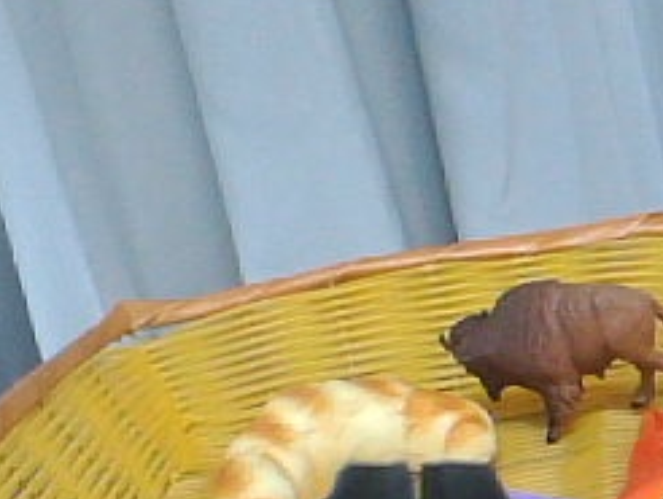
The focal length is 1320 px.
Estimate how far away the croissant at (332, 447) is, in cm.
51.4
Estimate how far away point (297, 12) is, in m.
0.745
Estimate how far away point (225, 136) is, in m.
0.775
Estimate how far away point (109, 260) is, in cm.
82.2
